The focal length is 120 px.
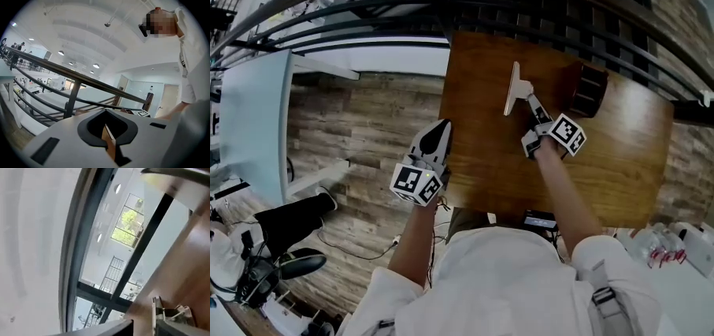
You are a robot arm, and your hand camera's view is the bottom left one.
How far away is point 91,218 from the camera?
360mm

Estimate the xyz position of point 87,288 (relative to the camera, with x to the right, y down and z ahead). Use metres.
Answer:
(-0.084, 0.167, 0.551)

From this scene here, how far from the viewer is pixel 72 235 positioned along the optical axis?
37.9 centimetres

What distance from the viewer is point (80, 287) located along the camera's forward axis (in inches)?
21.35

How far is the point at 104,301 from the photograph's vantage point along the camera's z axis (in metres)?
0.533

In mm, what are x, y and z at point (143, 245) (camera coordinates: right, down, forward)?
(124, -25, 378)

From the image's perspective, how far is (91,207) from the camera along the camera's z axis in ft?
1.122

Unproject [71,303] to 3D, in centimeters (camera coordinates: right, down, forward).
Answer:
(-17.0, 24.0, 55.7)

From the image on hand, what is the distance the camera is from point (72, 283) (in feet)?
1.601

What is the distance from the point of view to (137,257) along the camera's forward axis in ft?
1.326

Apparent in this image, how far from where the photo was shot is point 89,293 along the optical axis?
21.13 inches

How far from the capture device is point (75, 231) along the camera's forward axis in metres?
0.370
